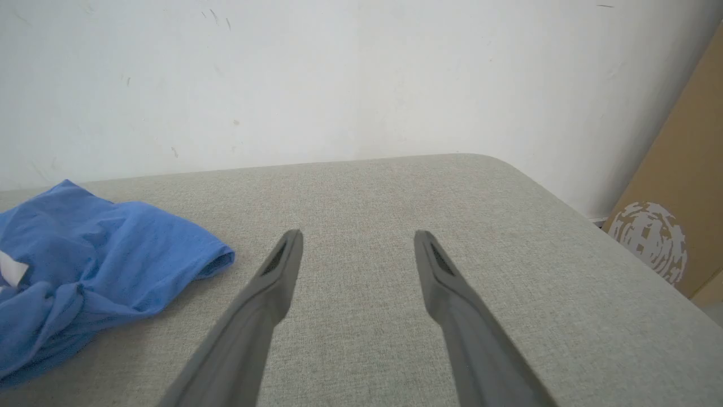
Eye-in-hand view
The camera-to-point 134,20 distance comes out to 39.5 centimeters.
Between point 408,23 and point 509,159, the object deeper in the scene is point 509,159.
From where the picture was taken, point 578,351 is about 18.1 centimeters away.
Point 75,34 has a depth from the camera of 39.3 centimeters.
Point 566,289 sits 22.7 centimeters from the camera.
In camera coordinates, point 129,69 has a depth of 43.2 centimeters.
